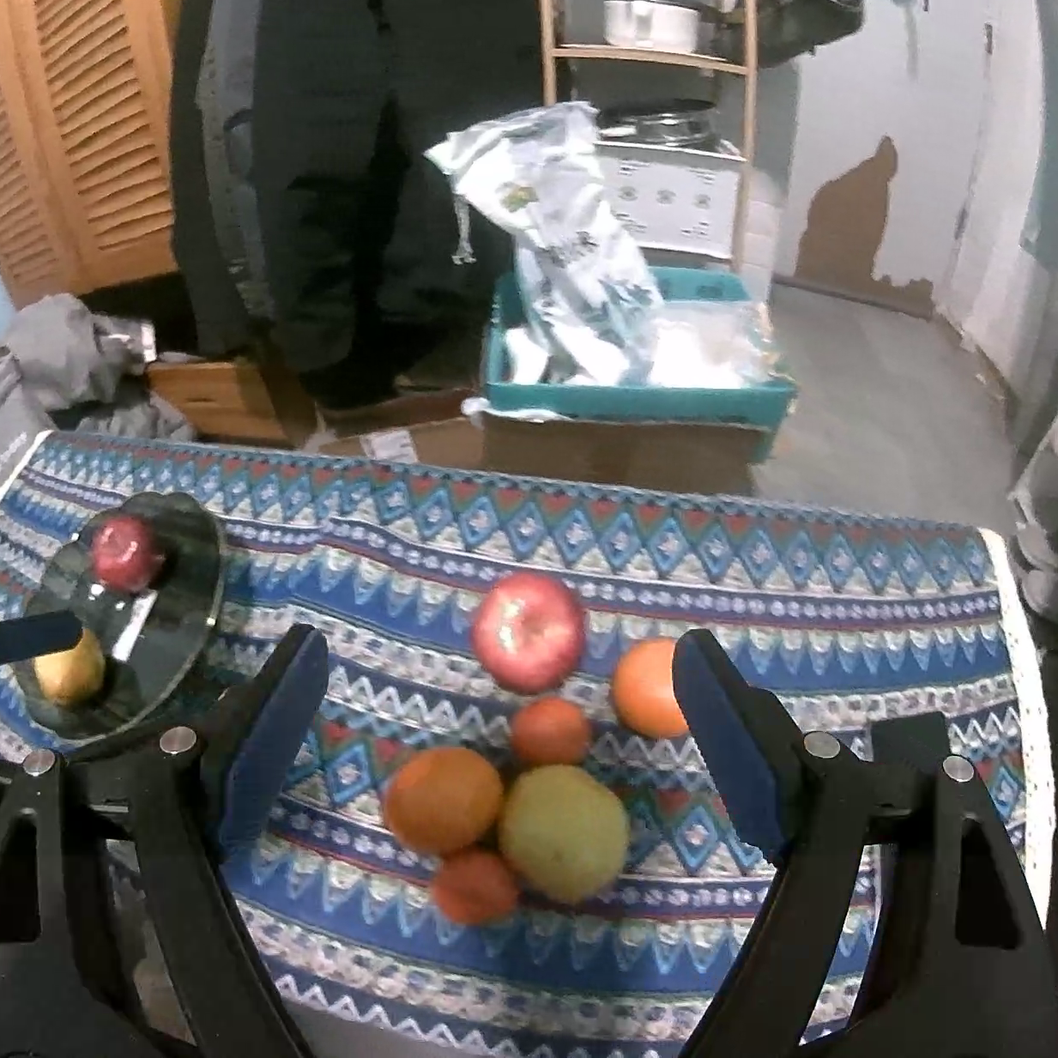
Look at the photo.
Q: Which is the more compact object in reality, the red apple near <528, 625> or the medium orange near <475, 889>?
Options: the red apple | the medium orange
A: the medium orange
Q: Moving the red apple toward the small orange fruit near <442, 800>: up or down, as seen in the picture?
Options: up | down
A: down
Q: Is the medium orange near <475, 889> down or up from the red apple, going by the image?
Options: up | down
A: down
